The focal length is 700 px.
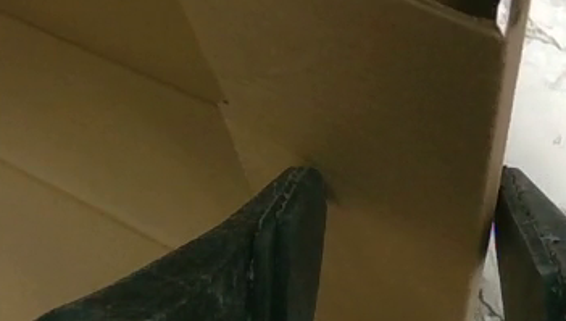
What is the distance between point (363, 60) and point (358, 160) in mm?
32

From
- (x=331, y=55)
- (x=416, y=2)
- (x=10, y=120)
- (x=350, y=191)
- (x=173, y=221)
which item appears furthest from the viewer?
(x=10, y=120)

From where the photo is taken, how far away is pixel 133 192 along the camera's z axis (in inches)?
11.10

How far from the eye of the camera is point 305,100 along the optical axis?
121 mm

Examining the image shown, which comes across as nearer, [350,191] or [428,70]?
[428,70]

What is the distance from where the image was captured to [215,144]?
0.284 m

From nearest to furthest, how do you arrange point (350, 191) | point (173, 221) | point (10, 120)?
point (350, 191) → point (173, 221) → point (10, 120)

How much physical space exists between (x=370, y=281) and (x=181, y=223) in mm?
108

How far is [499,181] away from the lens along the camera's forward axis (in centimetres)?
12.5

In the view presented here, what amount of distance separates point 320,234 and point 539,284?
6.8 centimetres

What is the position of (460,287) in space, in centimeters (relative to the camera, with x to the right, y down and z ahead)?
(3.9, 2.8, 15.1)

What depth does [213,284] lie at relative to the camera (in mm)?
88

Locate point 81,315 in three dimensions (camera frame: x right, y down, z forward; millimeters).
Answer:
(-20, 16, 80)

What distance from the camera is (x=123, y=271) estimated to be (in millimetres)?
267

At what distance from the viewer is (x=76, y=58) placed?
1.032 ft

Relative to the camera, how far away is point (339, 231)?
0.541ft

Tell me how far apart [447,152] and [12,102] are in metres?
0.246

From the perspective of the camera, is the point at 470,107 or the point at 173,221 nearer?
the point at 470,107

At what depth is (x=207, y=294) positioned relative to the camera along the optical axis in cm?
8.5

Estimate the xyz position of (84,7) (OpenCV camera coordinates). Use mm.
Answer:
(-70, -56, 270)

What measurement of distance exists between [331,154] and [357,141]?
1.1 centimetres

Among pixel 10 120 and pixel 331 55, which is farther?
pixel 10 120

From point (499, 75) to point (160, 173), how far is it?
0.210 m
